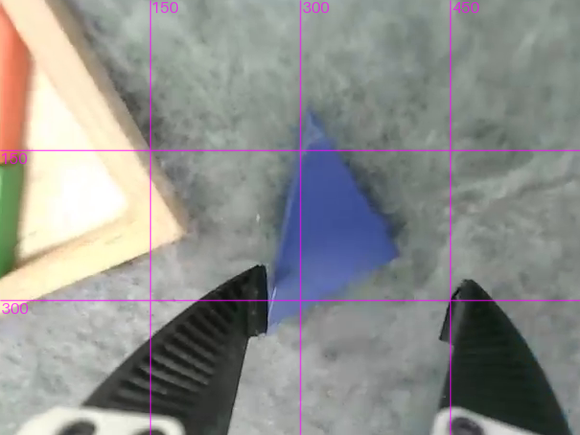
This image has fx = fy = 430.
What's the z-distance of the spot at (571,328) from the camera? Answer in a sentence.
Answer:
Its depth is about 13.8 cm.
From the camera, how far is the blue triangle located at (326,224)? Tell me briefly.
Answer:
12.3 cm or so.
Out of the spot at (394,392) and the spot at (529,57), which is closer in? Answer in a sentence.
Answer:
The spot at (529,57) is closest.
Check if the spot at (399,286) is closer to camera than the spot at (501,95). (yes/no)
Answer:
No.
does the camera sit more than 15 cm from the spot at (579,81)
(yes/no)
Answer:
No.
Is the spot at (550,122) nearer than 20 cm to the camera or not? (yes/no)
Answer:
Yes.
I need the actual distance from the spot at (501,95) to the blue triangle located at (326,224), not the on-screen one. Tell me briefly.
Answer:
Estimated: 5.6 cm.
